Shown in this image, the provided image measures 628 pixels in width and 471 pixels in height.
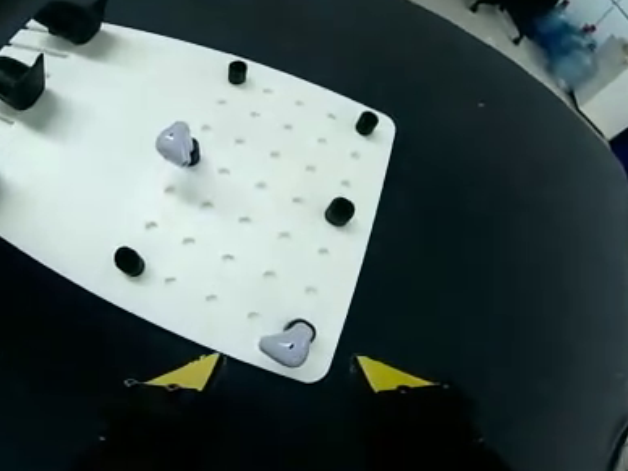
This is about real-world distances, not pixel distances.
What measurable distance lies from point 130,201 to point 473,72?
0.972 feet

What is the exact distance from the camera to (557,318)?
0.203 metres

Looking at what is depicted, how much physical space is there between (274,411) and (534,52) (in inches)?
112.85

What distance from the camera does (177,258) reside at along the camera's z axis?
0.145m

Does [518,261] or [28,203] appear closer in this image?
[28,203]

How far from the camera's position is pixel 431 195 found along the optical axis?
0.657ft

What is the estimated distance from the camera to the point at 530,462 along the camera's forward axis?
0.164 m

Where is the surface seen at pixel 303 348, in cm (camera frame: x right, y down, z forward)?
(-0.3, 4.0, 11.6)

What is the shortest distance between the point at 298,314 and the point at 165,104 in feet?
0.437

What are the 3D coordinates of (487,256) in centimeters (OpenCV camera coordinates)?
(11.1, 1.4, 19.8)

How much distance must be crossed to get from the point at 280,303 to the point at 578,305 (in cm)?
24.2

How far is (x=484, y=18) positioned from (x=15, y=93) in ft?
8.732

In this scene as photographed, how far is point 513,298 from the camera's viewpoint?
0.639ft

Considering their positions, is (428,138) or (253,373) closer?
(253,373)

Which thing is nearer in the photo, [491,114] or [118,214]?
[118,214]

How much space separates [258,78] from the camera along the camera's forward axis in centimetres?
18.7

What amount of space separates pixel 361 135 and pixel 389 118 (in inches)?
1.05

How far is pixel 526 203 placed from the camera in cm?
22.6

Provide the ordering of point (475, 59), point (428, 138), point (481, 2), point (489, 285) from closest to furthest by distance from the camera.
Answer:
1. point (489, 285)
2. point (428, 138)
3. point (475, 59)
4. point (481, 2)

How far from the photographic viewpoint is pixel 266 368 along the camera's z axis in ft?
0.462

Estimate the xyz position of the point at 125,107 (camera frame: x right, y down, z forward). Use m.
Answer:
(-0.105, -0.072, 0.161)

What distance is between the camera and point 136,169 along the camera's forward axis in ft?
0.499

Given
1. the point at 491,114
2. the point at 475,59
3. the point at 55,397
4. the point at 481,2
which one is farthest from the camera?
the point at 481,2
